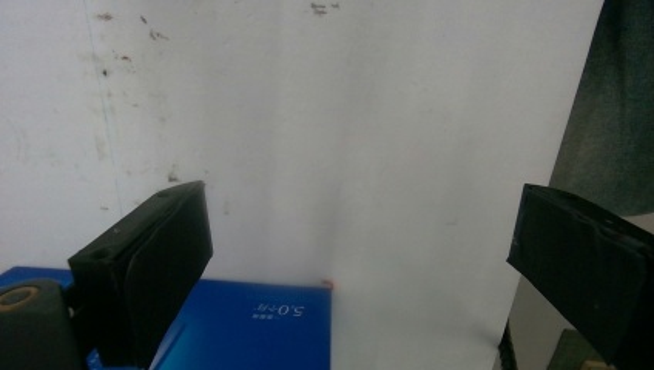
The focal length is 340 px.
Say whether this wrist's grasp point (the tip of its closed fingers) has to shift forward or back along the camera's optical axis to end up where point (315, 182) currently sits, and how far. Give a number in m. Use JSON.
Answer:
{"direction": "forward", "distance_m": 0.116}

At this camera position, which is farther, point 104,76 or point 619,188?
point 619,188

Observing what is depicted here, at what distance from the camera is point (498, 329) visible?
27.0 cm

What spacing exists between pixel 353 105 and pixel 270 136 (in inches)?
2.26

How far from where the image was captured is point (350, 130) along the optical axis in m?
0.217

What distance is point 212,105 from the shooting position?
0.213 meters

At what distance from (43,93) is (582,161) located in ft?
1.455

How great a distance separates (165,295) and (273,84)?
161mm

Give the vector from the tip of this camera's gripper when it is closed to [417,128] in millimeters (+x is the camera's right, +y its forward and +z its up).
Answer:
(48, 103, 44)

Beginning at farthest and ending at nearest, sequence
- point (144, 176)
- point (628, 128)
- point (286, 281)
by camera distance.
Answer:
point (628, 128)
point (286, 281)
point (144, 176)

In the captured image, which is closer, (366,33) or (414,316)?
(366,33)

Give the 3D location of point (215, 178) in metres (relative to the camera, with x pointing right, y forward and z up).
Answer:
(-0.077, 0.229, 0.005)

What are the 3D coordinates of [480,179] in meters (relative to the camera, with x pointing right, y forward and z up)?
(0.104, 0.227, 0.004)

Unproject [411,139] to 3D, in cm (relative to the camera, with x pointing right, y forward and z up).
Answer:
(5.5, 21.8, 3.0)

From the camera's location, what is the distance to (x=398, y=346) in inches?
10.89

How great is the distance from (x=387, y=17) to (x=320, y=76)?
0.169ft

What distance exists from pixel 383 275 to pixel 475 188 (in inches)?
3.62

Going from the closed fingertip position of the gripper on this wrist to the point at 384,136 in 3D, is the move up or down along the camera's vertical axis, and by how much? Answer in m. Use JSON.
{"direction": "up", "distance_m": 0.039}

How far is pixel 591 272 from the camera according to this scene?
0.069 m

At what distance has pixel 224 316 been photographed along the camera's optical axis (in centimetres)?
22.5

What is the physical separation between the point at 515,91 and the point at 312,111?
12.8cm

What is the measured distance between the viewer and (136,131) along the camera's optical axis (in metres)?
0.219

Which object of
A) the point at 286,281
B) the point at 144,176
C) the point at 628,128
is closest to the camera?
the point at 144,176

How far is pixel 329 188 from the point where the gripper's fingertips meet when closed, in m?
0.117

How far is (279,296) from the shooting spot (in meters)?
0.244

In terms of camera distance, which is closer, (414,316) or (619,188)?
(414,316)

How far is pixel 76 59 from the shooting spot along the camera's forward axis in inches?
8.04
